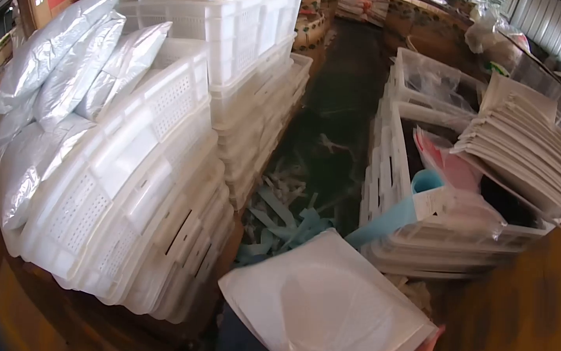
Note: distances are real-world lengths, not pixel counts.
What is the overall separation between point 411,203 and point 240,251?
0.653 m

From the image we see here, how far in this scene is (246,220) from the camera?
96.2cm

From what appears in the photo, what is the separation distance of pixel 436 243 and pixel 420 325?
0.269 metres

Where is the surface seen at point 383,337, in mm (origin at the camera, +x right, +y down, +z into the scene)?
(128, 221, 248)

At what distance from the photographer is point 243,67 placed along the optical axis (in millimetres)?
476

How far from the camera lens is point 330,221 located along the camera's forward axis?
3.094 ft

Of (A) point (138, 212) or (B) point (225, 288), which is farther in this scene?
(B) point (225, 288)

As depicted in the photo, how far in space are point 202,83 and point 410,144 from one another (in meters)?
0.506

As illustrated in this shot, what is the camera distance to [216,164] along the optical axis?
55.4 cm

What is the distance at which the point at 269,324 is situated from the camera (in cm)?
30.4

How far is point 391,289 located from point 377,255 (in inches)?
9.46

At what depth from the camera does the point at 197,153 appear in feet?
1.443

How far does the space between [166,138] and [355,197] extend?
34.52 inches

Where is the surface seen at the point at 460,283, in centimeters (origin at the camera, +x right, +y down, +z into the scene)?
(51.8, 33.3, 51.5)

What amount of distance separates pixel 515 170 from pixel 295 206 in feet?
2.677

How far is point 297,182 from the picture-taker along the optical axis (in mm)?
1094

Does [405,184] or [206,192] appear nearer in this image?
[405,184]

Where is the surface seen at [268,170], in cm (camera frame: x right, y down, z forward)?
(-5.6, -2.2, 114.3)

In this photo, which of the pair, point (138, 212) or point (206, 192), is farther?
point (206, 192)

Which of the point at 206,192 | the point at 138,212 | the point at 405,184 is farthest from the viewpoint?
the point at 206,192

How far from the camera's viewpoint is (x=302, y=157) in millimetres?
1208

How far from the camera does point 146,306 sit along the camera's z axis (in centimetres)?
37.2

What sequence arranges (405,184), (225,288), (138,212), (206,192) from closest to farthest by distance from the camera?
(138,212), (225,288), (405,184), (206,192)
